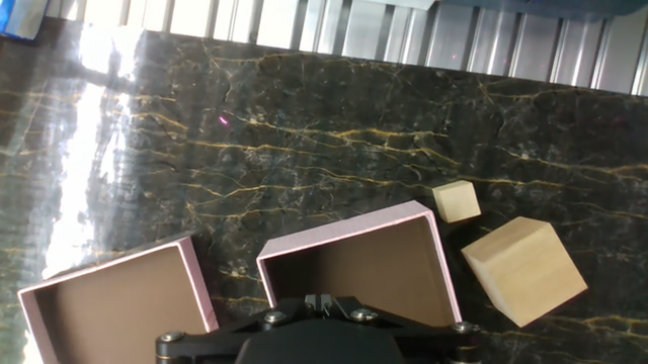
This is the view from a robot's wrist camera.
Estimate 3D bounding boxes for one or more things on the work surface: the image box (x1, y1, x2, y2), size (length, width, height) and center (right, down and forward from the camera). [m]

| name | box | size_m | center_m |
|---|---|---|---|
| small wooden cube | [462, 217, 587, 327] | [0.065, 0.058, 0.091] | [0.157, 0.069, 0.391] |
| small wooden cube | [432, 181, 481, 223] | [0.033, 0.033, 0.030] | [0.118, 0.017, 0.418] |

